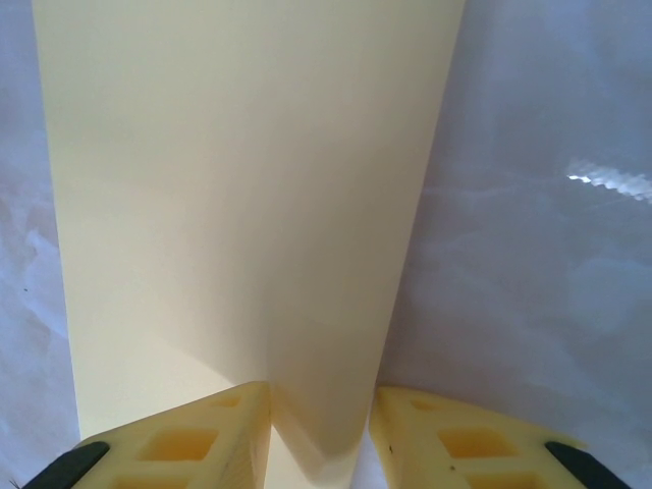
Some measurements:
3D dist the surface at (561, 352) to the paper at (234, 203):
6.8 centimetres
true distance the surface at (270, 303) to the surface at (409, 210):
3.5 centimetres
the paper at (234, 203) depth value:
8.0 centimetres
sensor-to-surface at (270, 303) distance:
8.5 centimetres
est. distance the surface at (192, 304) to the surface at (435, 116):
6.6 centimetres
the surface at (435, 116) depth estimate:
6.5 centimetres
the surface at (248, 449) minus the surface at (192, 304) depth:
-2.1 centimetres
